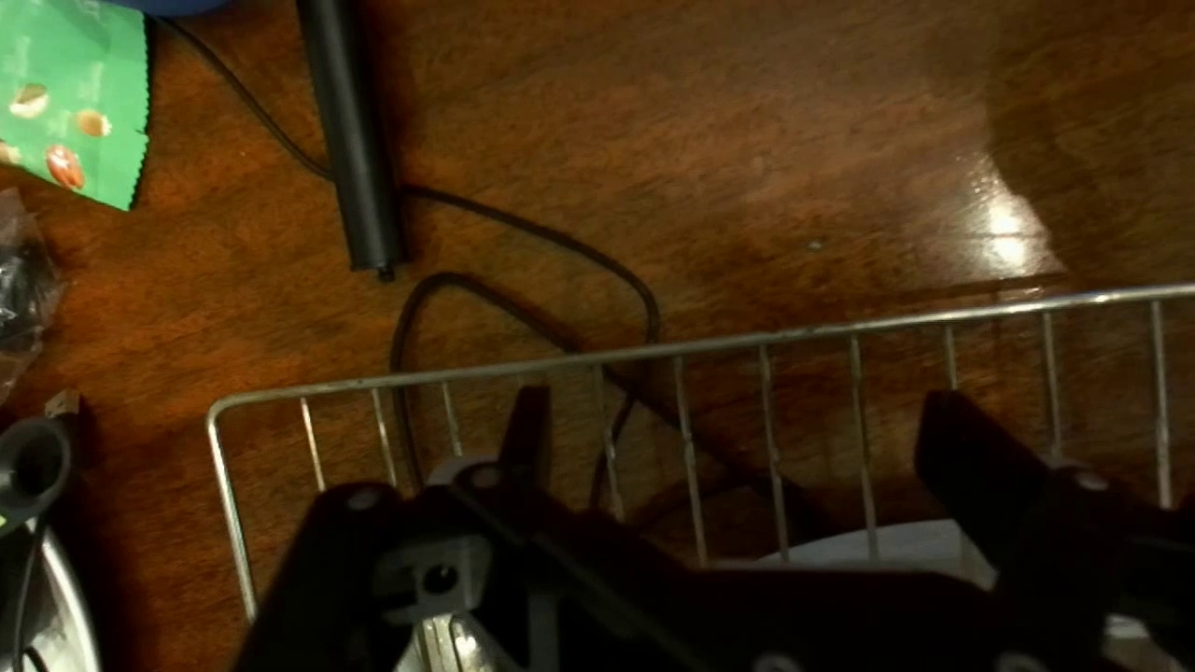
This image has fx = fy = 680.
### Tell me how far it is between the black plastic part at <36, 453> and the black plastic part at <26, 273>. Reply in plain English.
A string stretched from the black plastic part at <36, 453> to the black plastic part at <26, 273> would measure 92 mm.

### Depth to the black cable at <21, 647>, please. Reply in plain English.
The distance between the lens and the black cable at <21, 647> is 223 mm.

